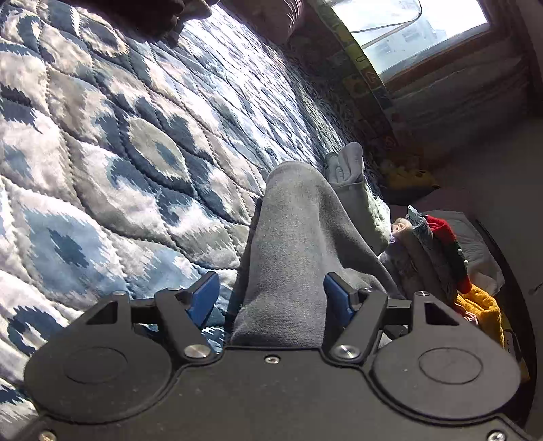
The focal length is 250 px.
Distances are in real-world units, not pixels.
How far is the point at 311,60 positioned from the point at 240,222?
1.688 meters

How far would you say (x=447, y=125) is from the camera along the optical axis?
1.515 meters

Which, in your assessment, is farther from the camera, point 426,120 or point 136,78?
point 426,120

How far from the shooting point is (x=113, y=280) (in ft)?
0.336

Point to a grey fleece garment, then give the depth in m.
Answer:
[291, 221], 0.189 m

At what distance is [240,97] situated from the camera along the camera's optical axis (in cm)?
32.7

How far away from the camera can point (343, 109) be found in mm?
1645

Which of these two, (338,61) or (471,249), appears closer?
(471,249)

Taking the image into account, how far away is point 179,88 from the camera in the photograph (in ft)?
0.700

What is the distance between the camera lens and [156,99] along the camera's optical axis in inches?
6.97

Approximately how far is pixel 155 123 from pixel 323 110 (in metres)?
1.145

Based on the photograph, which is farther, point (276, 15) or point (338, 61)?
point (338, 61)

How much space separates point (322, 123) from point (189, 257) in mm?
863

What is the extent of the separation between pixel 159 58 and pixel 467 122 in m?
2.147

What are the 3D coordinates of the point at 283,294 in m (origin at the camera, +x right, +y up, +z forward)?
(0.006, -0.043, 0.139)

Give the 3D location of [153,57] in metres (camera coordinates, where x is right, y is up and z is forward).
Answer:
(-0.120, 0.161, 0.195)

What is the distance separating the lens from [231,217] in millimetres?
201

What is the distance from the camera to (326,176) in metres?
0.486
